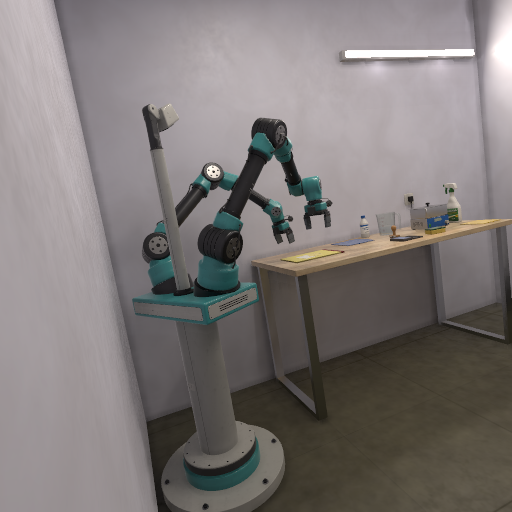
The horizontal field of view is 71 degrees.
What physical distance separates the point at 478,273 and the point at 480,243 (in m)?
0.25

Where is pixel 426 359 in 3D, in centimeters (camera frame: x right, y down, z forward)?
(108.5, 65.9, 229.6)

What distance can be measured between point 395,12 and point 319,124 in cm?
102.3

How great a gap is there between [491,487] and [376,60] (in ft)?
8.15

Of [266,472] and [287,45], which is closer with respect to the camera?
[266,472]

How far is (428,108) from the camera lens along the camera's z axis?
105.92 inches

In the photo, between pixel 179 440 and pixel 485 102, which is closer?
pixel 179 440

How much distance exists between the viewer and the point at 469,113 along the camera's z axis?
283.5 cm

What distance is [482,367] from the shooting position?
2.09 m

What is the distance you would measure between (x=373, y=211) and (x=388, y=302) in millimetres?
685

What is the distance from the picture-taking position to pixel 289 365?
2418 mm

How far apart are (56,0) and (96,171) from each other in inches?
33.76

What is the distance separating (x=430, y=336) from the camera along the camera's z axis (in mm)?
2623

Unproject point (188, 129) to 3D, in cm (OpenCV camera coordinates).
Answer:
(-39.1, -73.2, 208.9)

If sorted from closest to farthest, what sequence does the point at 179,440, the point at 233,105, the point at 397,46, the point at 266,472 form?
1. the point at 266,472
2. the point at 179,440
3. the point at 233,105
4. the point at 397,46

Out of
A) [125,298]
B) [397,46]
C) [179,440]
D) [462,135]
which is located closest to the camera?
[179,440]

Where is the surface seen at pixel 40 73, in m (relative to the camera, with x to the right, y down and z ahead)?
(-0.418, -0.354, 0.700)

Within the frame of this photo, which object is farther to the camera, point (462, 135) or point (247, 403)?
point (462, 135)

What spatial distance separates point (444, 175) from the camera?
9.141ft

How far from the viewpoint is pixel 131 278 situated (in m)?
2.03

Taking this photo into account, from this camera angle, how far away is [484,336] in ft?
8.06

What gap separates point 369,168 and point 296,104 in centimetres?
68.5

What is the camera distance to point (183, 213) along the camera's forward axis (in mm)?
1681
